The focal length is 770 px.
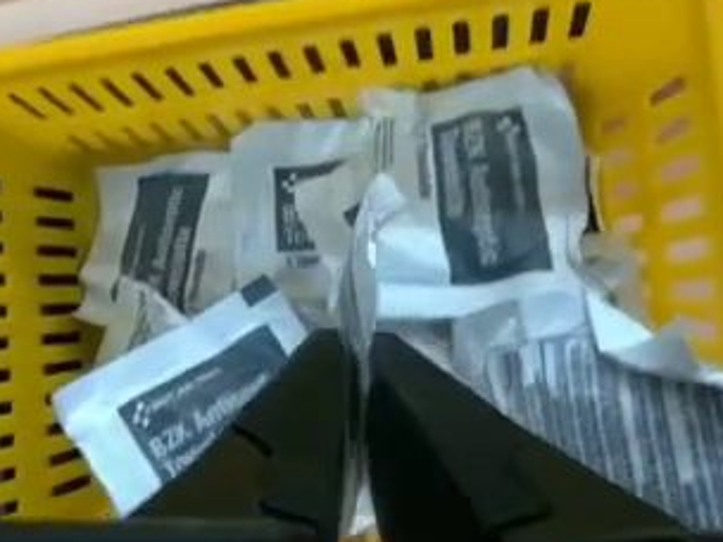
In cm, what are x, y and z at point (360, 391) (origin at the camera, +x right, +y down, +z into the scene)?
(0.0, 1.5, 9.8)

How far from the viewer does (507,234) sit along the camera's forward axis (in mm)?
145

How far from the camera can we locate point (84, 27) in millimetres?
193

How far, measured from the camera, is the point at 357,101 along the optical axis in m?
0.160

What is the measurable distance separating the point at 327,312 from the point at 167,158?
0.202ft

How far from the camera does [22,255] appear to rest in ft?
0.549

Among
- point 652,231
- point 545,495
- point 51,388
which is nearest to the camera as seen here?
point 545,495

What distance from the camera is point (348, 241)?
5.99 inches

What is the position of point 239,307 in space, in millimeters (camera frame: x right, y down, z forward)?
(-25, 7, 155)

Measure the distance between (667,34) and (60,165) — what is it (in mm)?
131

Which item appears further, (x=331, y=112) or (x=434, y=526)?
(x=331, y=112)

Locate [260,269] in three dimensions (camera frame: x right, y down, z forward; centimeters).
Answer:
(-2.2, 0.0, 16.3)

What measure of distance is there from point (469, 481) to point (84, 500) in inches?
5.45

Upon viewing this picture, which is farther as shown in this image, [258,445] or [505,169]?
[505,169]

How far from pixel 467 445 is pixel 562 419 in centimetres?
5.9

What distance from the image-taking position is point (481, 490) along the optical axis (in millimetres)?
66

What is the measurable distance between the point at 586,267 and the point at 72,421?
102 millimetres

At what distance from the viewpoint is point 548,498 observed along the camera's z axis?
65 mm

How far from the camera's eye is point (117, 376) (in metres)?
0.150

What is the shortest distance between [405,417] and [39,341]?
0.383 ft

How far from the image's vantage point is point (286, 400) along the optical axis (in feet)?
0.269

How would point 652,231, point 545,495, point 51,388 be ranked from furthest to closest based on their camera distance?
point 51,388
point 652,231
point 545,495
